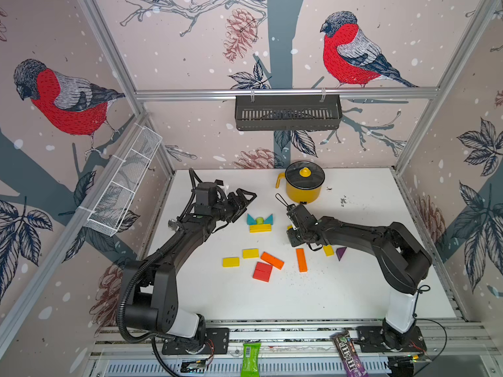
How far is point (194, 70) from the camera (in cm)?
90.2
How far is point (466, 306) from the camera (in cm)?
84.5
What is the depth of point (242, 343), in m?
0.747
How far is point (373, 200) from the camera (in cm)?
111.7
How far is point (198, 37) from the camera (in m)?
0.817
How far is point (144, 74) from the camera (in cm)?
90.6
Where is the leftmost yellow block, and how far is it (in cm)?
(227, 262), 91.3 cm
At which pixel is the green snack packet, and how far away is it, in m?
(251, 351), 0.715 m
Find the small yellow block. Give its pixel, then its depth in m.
(253, 254), 0.924 m
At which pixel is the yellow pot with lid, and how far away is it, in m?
(304, 180), 1.063 m
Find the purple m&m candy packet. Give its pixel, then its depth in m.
(357, 374), 0.682 m
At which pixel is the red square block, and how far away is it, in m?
(262, 271), 0.907 m
